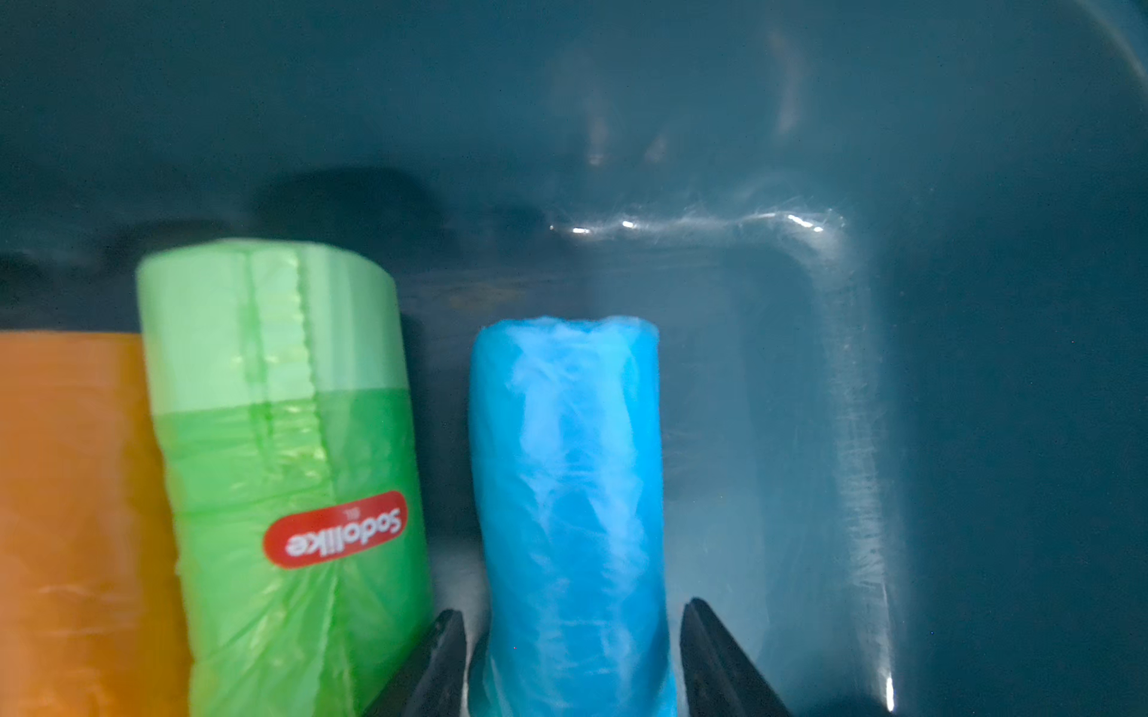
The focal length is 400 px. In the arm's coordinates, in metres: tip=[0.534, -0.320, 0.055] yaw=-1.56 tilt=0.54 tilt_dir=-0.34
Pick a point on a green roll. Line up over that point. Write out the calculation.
Green roll: at (286, 447)
Going straight down, the gripper lands at: (566, 611)
Offset right in the image: about -0.053 m
Offset up in the image: about 0.040 m
Image right, in the arm's axes = (cos(yaw), sin(yaw)) = (cos(-1.56), sin(-1.56)) = (0.011, -1.000)
Image up, in the arm's axes = (-sin(yaw), cos(yaw)) = (1.000, 0.011)
Move = offset right * image right + offset up * image up = -0.053 * (0.011, -1.000) + 0.040 * (1.000, 0.011) = (0.039, 0.053) m
Goal = tip + move = (0.534, -0.320) + (0.039, 0.053) = (0.573, -0.267) m
Length of the move = sqrt(0.039^2 + 0.053^2) = 0.066 m
Lined up before the move (within 0.02 m)? 0.066 >= 0.02, so no
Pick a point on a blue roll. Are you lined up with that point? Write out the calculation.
Blue roll: at (564, 466)
Going straight down, the gripper lands at: (566, 611)
Offset right in the image: about -0.004 m
Offset up in the image: about 0.035 m
Image right, in the arm's axes = (cos(yaw), sin(yaw)) = (cos(-1.56), sin(-1.56)) = (0.011, -1.000)
Image up, in the arm's axes = (-sin(yaw), cos(yaw)) = (1.000, 0.011)
Move = offset right * image right + offset up * image up = -0.004 * (0.011, -1.000) + 0.035 * (1.000, 0.011) = (0.035, 0.004) m
Goal = tip + move = (0.534, -0.320) + (0.035, 0.004) = (0.569, -0.316) m
Length of the move = sqrt(0.035^2 + 0.004^2) = 0.035 m
Lined up (within 0.02 m)? 0.035 >= 0.02, so no
